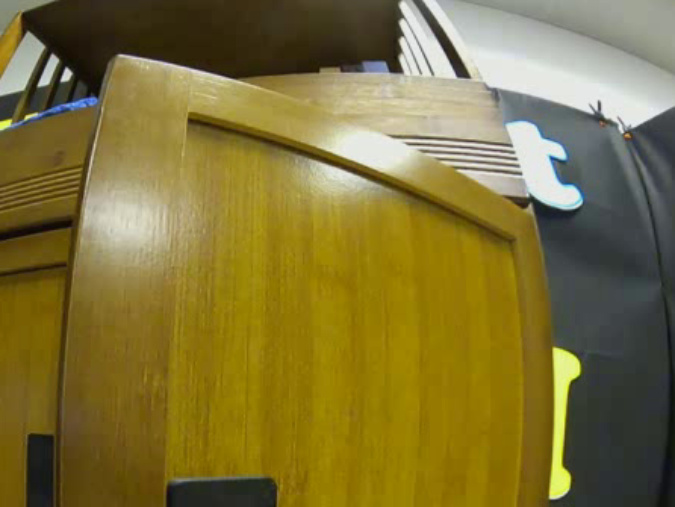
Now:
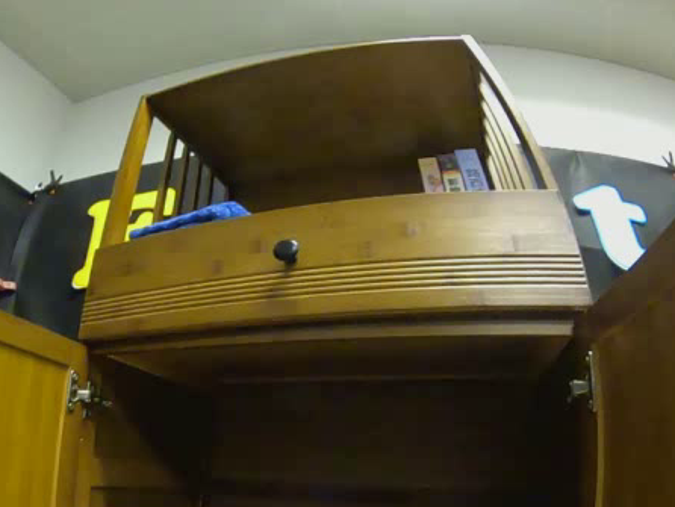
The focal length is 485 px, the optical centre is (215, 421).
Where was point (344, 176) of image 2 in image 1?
hidden
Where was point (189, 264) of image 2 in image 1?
[28, 159]
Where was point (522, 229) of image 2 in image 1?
[444, 114]
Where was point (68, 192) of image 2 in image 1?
out of view
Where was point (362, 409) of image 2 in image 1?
hidden
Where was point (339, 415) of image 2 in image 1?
hidden
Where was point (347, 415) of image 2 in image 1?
hidden
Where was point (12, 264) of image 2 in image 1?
out of view
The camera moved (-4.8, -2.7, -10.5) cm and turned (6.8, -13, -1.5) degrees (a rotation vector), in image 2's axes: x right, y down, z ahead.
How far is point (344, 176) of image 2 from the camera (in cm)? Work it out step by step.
Match in image 1: hidden, so can't triangulate
Estimated depth ≈ 85.7 cm
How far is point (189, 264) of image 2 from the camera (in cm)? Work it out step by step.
Match in image 1: (28, 159)
Lens distortion: too large to triangulate
Estimated depth ≈ 53.4 cm
